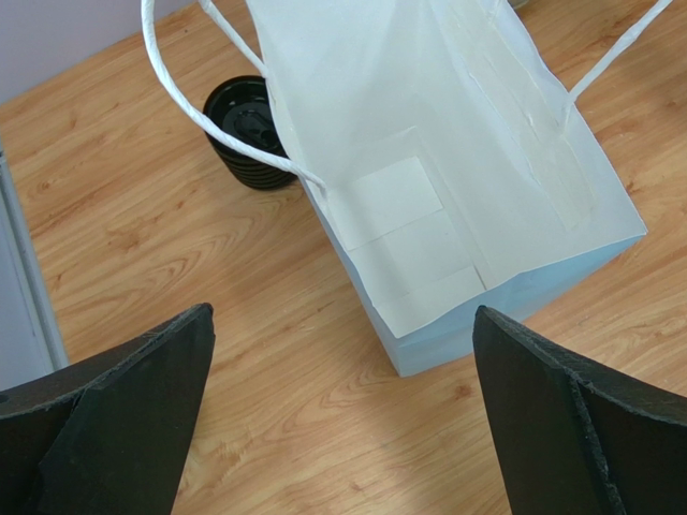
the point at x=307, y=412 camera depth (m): 0.443
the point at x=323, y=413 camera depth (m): 0.441
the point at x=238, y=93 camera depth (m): 0.447
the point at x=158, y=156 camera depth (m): 0.550
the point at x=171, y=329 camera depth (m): 0.116
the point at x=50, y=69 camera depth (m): 0.598
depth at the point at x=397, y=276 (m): 0.467
